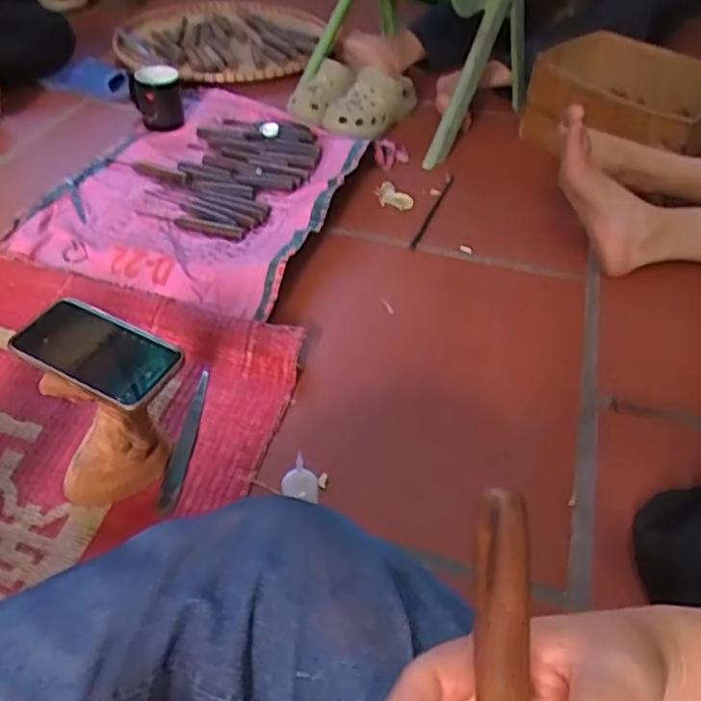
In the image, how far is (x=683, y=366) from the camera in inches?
38.67

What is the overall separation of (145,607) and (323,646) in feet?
0.324

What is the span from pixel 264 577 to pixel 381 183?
861 millimetres

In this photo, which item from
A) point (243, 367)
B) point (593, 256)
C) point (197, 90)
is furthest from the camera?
point (197, 90)

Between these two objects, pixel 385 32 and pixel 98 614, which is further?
pixel 385 32

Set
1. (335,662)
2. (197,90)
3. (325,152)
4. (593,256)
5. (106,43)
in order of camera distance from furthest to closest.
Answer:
(106,43), (197,90), (325,152), (593,256), (335,662)

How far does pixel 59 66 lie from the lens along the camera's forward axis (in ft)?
4.208

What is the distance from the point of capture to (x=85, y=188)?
106.7 centimetres

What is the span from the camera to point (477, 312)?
970 mm

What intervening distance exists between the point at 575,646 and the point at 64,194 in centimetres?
102.2

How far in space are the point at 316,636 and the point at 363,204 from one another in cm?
82.4

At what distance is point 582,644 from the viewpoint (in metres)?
0.255

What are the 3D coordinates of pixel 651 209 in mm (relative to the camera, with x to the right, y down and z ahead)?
(425, -199, 945)

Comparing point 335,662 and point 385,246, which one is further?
point 385,246

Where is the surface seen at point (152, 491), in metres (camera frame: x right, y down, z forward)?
(-0.208, 0.149, 0.705)

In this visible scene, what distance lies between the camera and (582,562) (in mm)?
681

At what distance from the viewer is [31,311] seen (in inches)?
33.96

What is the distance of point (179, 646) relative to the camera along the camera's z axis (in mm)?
355

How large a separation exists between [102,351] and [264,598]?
31.9 centimetres

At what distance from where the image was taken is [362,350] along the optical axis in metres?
0.899

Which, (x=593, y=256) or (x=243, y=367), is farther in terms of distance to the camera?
(x=593, y=256)

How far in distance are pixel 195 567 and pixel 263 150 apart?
36.77 inches

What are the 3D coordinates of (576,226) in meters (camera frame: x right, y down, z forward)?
(0.343, -0.188, 1.018)
